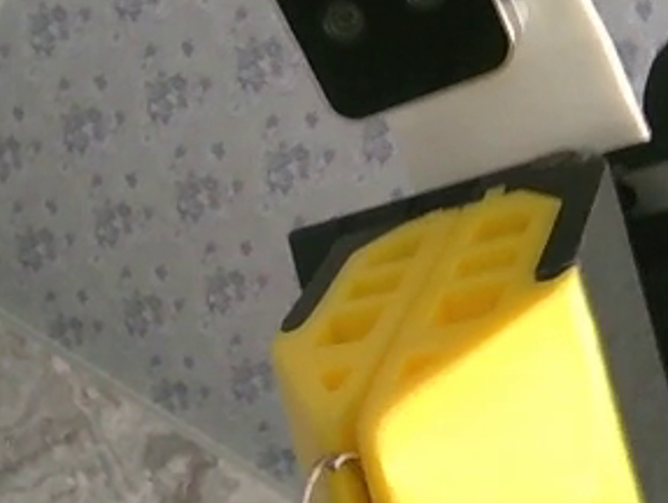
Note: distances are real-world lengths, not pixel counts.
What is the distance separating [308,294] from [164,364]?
0.718m

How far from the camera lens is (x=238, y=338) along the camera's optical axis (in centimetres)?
81.9

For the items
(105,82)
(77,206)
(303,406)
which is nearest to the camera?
(303,406)

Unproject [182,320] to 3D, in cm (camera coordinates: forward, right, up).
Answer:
(82.8, -13.6, -6.2)

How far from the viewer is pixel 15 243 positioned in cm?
84.7

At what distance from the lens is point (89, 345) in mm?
866

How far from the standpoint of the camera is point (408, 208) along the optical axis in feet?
0.614

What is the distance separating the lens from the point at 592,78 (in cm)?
18.3

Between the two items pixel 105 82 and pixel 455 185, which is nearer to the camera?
pixel 455 185

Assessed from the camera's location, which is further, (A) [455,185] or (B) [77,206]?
(B) [77,206]

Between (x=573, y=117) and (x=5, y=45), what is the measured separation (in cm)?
69.2

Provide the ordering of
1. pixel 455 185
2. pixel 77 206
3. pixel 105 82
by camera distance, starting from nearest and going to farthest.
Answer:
pixel 455 185 → pixel 105 82 → pixel 77 206

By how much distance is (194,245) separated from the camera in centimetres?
79.8

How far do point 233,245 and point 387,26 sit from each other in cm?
61.9

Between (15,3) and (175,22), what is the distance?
0.478 feet

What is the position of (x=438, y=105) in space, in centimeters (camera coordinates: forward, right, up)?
(19.3, 2.2, 3.1)

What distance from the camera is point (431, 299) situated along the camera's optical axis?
13.4 cm

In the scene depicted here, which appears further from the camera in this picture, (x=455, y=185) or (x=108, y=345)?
(x=108, y=345)

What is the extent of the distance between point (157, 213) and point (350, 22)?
25.09 inches

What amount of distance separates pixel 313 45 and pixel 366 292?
5.9cm

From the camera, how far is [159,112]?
2.503 feet

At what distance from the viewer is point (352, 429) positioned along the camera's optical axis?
0.375 feet

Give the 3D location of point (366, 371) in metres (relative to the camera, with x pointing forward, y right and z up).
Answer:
(0.122, 0.004, -0.016)
